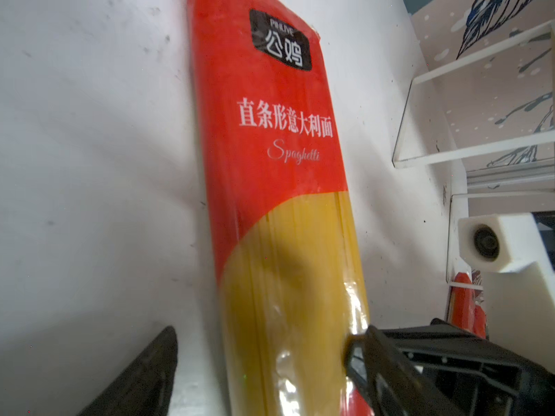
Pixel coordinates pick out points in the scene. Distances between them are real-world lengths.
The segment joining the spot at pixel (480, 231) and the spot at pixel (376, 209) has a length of 10.0cm.
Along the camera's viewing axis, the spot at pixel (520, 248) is 13.5cm out.
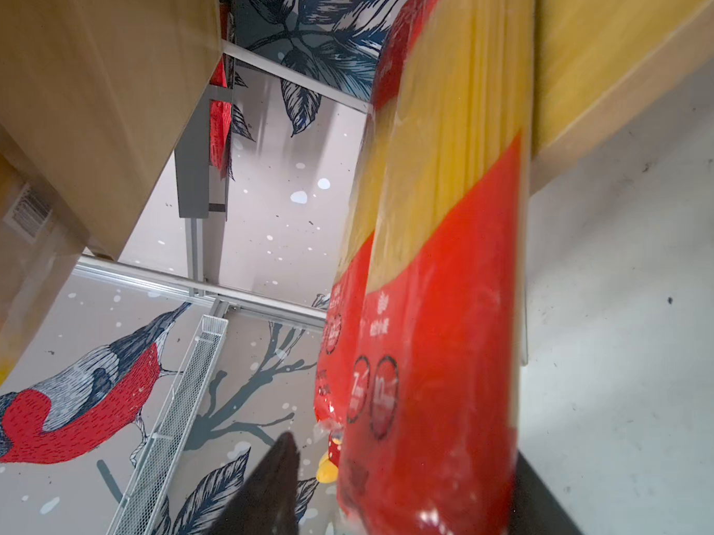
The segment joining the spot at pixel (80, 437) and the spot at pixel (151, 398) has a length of 11.4cm.
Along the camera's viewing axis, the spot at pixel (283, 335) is 92.3cm out.
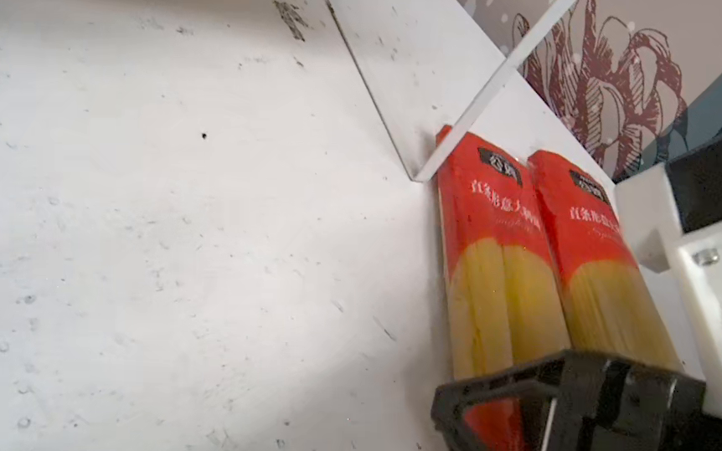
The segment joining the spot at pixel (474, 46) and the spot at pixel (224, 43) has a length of 31.8cm.
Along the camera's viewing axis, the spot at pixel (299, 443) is 23.3cm out.
